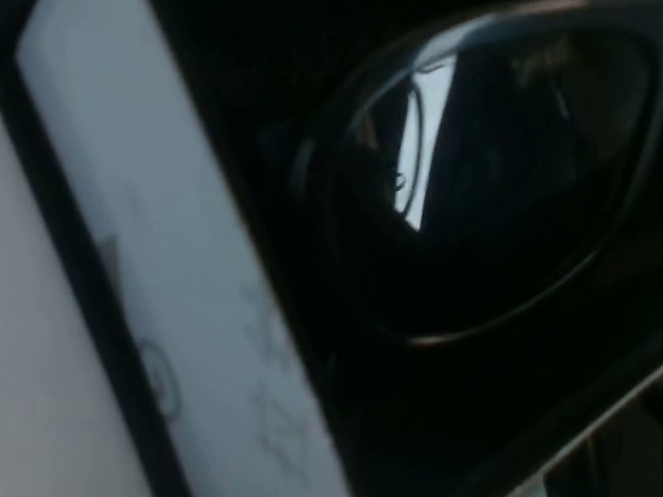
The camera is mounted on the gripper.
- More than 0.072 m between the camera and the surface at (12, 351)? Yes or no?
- yes
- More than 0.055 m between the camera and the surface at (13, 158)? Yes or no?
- yes
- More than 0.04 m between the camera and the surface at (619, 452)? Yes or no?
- yes
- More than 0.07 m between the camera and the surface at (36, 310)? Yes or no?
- yes
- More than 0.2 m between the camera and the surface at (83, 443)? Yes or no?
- no
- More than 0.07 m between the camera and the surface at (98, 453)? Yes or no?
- yes
